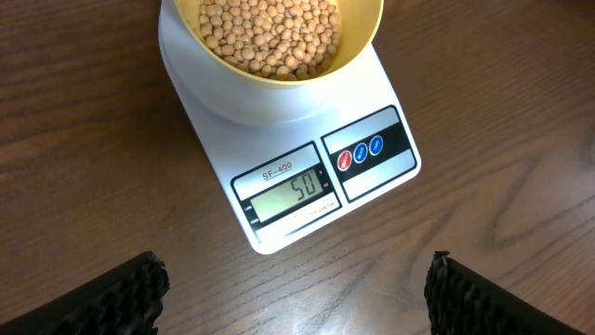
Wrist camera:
Is the scale near [223, 121] less than 8.2 cm away from the gripper tips or not? -> no
Is the beans near [270, 33] less than 8.7 cm away from the gripper tips or not? -> no
Is the display near [290, 194] less than 20 cm away from the gripper tips or not? -> yes
